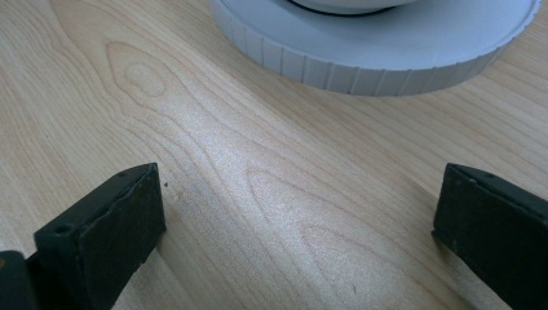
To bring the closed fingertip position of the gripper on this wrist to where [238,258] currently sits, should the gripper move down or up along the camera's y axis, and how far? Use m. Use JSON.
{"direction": "down", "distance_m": 0.025}

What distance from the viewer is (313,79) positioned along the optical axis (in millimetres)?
118

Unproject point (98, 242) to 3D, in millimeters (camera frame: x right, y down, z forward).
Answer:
(-36, 18, 58)

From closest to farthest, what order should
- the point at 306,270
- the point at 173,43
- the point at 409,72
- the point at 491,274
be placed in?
the point at 491,274, the point at 306,270, the point at 409,72, the point at 173,43

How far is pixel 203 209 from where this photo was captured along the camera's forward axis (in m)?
0.097

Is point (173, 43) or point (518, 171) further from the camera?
point (173, 43)

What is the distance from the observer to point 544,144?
0.353 ft

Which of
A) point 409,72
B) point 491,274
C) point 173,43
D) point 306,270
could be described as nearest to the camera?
point 491,274

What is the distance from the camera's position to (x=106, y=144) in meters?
0.109

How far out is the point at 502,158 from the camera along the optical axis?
10.5 centimetres

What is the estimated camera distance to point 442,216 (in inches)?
3.17

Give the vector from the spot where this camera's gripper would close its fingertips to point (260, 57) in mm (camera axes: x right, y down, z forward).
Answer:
(-15, -52, 12)

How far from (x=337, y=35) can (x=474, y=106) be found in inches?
2.54

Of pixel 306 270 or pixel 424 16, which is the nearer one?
pixel 306 270

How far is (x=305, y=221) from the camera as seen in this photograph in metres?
0.095

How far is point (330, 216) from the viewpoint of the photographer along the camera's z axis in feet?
0.314

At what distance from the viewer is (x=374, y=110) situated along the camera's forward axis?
11.6cm

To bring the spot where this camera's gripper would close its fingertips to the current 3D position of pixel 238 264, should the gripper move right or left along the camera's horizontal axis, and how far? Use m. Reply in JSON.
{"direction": "left", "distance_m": 0.020}

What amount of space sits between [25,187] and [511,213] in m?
0.148

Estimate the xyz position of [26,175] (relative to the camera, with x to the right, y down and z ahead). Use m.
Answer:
(-0.092, 0.007, 0.104)

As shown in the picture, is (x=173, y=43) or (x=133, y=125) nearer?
(x=133, y=125)

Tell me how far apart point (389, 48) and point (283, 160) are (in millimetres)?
63

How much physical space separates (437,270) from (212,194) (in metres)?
0.077

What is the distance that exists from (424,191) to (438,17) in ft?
0.258

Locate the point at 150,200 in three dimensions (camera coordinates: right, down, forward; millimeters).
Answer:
(-34, 12, 77)

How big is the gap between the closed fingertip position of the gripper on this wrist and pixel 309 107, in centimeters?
2.9

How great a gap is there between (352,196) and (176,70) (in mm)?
93
